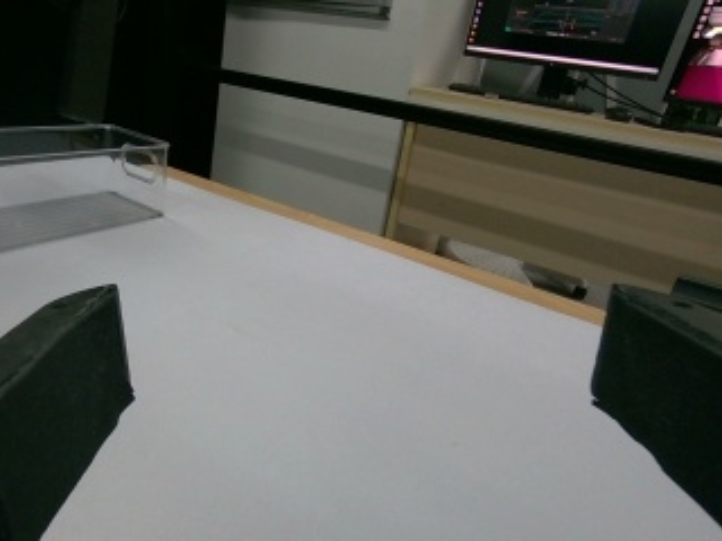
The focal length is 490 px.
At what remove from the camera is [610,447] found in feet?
0.918

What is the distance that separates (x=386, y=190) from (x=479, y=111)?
1.189 feet

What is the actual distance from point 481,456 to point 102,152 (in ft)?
1.214

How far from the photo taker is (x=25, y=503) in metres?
0.059

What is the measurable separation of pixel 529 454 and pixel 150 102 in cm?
136.1

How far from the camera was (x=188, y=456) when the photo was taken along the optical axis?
214 millimetres

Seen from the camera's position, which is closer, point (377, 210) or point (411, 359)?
point (411, 359)

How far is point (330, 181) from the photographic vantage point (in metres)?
1.673

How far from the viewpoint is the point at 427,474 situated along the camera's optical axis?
0.235 m

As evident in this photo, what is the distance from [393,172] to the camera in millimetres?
1571

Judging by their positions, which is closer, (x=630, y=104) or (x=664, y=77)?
(x=664, y=77)

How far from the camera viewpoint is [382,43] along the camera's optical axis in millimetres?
1455

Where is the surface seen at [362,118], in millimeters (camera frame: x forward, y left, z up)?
(1562, -1, 483)

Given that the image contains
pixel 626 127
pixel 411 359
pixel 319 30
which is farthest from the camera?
pixel 319 30

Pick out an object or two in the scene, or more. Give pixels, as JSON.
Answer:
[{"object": "clear bin", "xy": [10, 179]}]

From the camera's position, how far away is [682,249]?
4.296 ft

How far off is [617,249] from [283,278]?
1.231 m

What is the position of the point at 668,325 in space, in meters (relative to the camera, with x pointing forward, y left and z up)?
(0.079, -0.047, -0.008)
